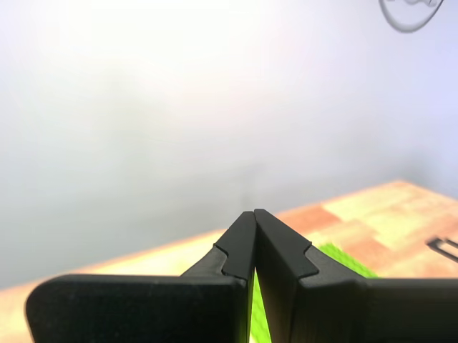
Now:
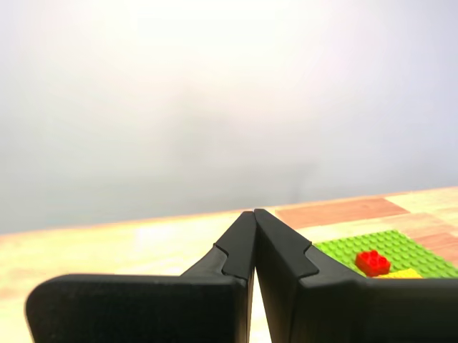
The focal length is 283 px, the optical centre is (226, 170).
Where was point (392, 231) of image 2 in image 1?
[327, 244]
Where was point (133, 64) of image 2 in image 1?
[67, 85]
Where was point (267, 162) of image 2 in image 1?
[216, 170]
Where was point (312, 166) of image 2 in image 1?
[259, 169]
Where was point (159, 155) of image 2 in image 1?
[105, 175]
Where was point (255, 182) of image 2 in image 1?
[206, 190]
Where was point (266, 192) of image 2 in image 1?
[218, 198]
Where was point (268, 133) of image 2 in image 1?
[215, 142]
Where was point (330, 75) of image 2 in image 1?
[270, 82]
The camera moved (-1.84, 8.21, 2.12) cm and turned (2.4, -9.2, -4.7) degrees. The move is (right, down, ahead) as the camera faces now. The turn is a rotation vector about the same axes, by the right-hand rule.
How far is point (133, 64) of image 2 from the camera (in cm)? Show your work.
Match in image 1: (67, 85)
Lens distortion: small
Without the rotation = (67, 85) rotated by (-2.4, 9.2, 4.7) degrees = (130, 93)
Parallax in y = 93 - 64 = 29 px
Pixels from centre = 93 - 170 = -77 px
Depth = (focal length × move down - pixels from centre × move ahead) / parallax = (283 × 8.21 - (-77) × 2.12) / 29 = (2323.43 - (-163.24)) / 29 = 2486.67 / 29 = 85.7 cm
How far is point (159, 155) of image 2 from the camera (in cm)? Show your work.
Match in image 1: (105, 175)
Lens distortion: small
Without the rotation = (105, 175) rotated by (-2.4, 9.2, 4.7) degrees = (155, 179)
Parallax in y = 179 - 155 = 24 px
Pixels from centre = 179 - 170 = 9 px
Depth = (focal length × move down - pixels from centre × move ahead) / parallax = (283 × 8.21 - 9 × 2.12) / 24 = (2323.43 - 19.08) / 24 = 2304.35 / 24 = 96.0 cm
